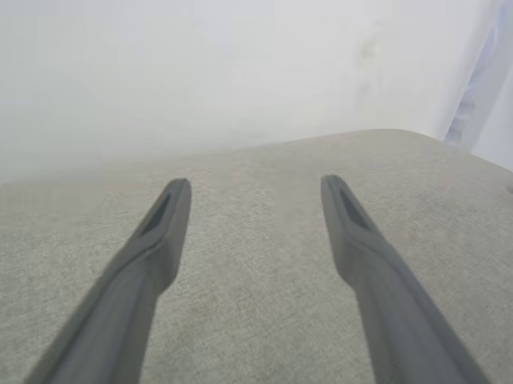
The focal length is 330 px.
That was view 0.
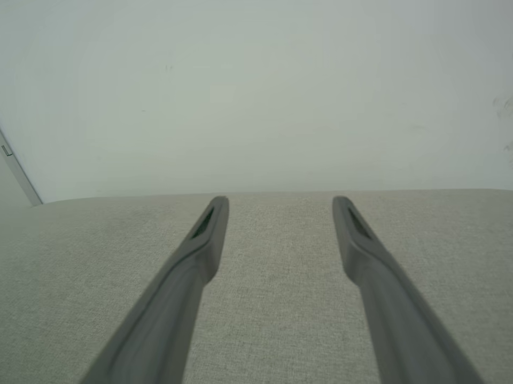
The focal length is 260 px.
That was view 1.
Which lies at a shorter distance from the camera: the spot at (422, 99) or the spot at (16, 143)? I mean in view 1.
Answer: spot at (422, 99)
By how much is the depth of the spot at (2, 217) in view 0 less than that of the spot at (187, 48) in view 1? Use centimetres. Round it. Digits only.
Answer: 34
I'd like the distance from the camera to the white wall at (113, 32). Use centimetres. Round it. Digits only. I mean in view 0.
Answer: 43
